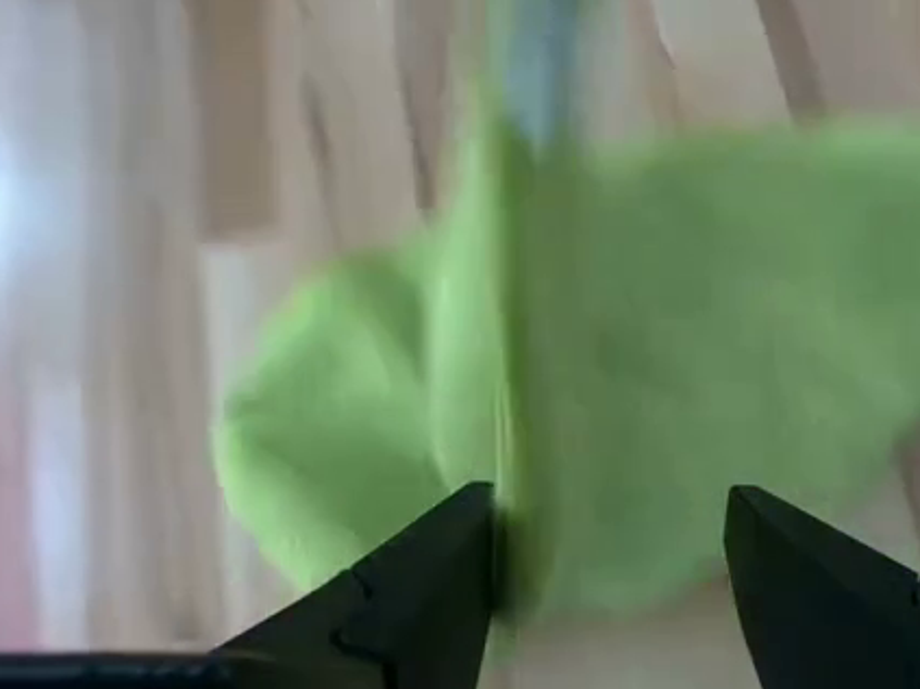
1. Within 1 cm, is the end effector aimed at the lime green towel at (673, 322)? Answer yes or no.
No.
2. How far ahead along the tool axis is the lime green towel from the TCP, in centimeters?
11.1
